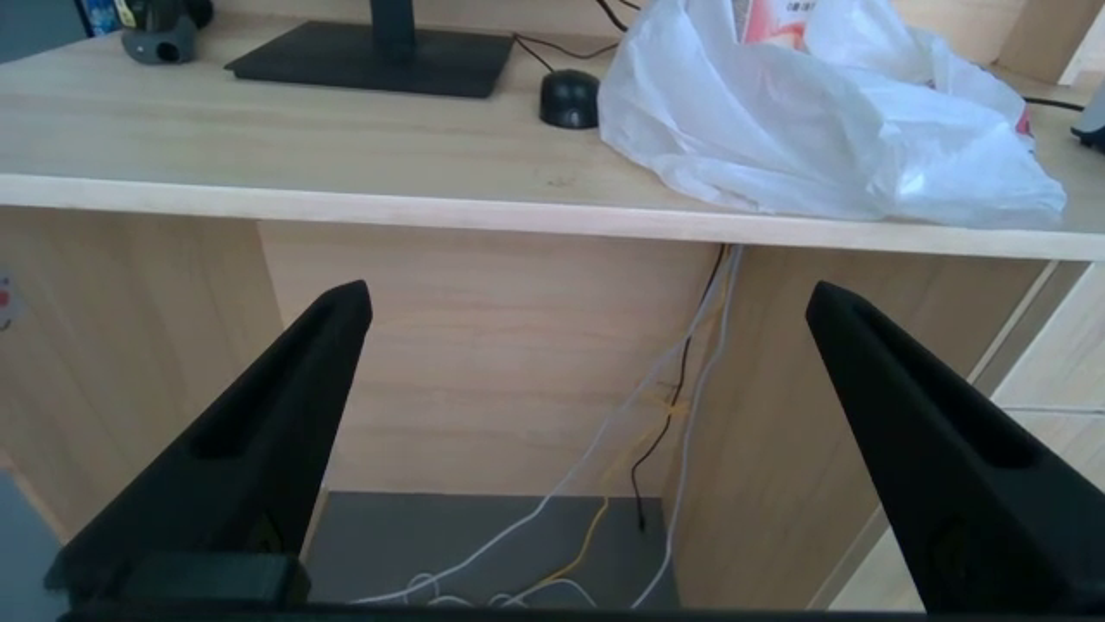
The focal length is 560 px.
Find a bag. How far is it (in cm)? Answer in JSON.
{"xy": [803, 109], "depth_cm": 27.7}
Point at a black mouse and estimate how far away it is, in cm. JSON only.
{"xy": [570, 87], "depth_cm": 43.2}
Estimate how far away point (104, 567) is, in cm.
6.1
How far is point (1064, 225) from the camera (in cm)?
34.6
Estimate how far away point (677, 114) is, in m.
0.343
